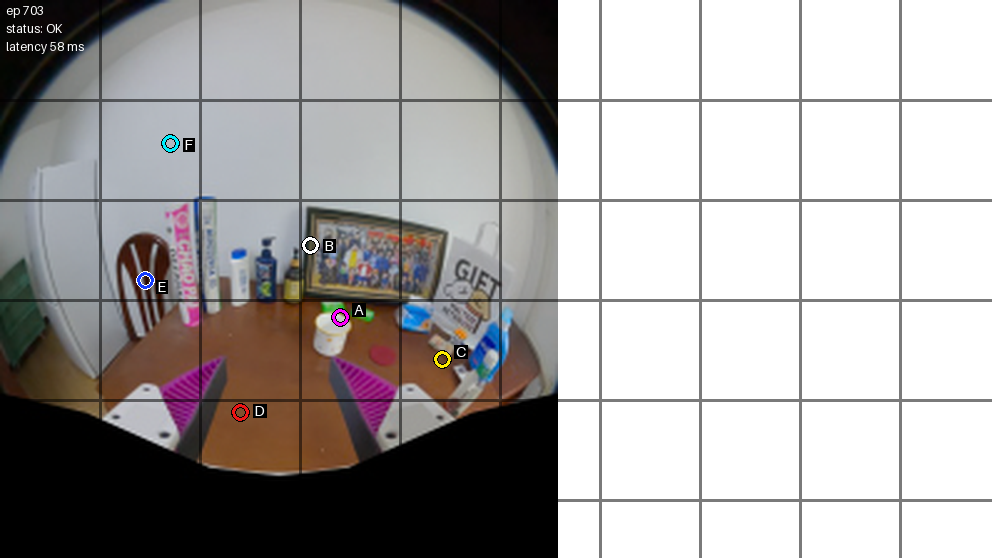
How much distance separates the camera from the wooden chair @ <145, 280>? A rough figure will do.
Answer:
35 inches.
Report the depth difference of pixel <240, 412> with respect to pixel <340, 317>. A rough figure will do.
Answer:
-8 inches.
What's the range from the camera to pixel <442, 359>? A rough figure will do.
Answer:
20 inches.
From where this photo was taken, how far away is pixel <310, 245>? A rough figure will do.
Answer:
31 inches.
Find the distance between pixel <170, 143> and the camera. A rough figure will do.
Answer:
29 inches.
